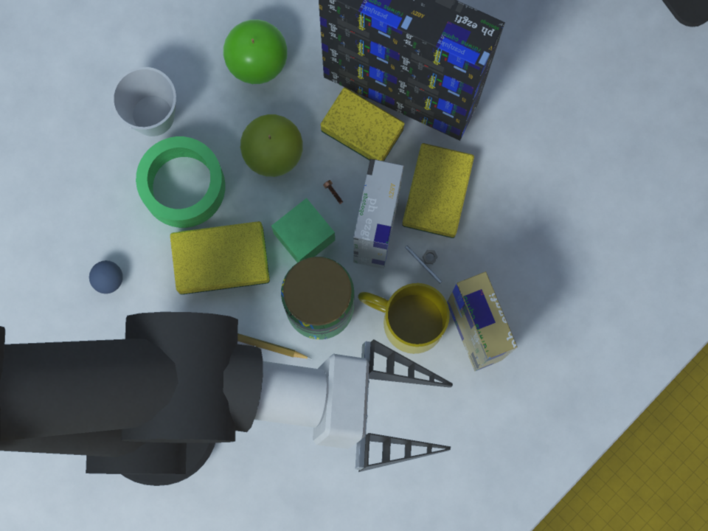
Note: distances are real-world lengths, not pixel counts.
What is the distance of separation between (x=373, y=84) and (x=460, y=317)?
30.0cm

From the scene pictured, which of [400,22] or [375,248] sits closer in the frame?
[400,22]

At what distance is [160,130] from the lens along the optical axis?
166.4 centimetres

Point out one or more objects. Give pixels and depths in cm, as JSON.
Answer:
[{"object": "bolt", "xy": [332, 190], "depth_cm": 167.7}, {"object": "box", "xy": [411, 56], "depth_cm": 147.0}]

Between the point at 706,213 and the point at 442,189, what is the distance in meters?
0.329

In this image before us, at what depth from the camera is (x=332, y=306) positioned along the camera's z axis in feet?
5.001

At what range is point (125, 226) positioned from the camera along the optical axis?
167.7 centimetres

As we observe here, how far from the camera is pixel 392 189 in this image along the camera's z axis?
1.508m

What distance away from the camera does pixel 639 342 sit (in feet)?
5.429

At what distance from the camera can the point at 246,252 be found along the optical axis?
1.641 m

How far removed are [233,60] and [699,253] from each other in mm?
617

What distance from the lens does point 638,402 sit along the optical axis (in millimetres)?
1643

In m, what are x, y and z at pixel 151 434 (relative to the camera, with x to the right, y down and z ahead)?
(-0.182, 0.152, 1.227)

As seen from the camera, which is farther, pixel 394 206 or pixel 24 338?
pixel 24 338

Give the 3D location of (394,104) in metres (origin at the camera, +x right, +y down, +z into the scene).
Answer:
(0.050, -0.198, 1.674)

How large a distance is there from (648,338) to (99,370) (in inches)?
29.54

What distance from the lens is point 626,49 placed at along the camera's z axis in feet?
5.625

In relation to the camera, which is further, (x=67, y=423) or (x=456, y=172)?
(x=456, y=172)
